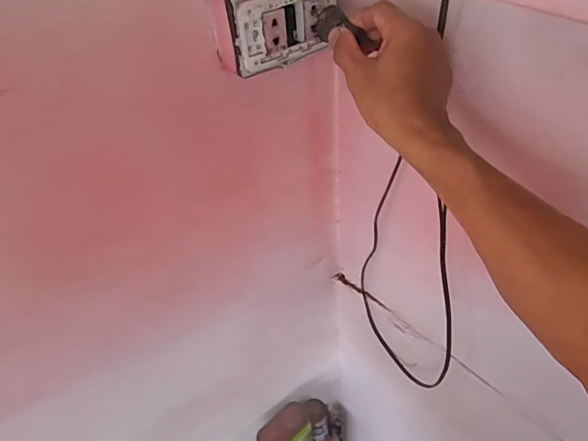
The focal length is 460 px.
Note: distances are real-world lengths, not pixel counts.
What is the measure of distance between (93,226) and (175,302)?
0.169m

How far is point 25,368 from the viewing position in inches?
21.04

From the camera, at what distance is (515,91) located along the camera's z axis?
0.426 meters

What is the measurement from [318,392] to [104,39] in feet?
2.899

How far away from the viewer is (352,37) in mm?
436

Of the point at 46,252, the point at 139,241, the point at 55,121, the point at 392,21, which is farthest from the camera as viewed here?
the point at 139,241

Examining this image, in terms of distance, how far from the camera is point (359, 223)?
2.328 ft

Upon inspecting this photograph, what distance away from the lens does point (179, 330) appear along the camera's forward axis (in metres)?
0.676

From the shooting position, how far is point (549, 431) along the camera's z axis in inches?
24.38

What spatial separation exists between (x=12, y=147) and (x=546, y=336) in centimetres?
48.3

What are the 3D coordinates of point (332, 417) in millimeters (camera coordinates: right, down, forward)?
(100, 510, 1159)

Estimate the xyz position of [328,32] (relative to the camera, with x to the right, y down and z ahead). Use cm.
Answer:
(3.3, -17.7, 46.0)

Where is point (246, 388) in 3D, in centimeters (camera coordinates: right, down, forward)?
(-9.3, 32.9, 88.3)

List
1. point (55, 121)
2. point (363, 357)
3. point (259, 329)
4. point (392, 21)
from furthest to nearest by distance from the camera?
point (363, 357), point (259, 329), point (55, 121), point (392, 21)

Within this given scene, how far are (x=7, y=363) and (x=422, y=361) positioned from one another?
59.3 centimetres

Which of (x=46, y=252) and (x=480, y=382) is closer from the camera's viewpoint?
(x=46, y=252)

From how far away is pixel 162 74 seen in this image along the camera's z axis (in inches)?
18.66

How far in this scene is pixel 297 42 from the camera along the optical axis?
0.495 m

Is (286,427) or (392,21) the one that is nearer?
(392,21)

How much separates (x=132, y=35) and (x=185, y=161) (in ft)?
0.483

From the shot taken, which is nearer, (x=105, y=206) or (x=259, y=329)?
(x=105, y=206)

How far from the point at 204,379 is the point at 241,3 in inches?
22.97

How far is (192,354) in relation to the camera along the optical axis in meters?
0.714
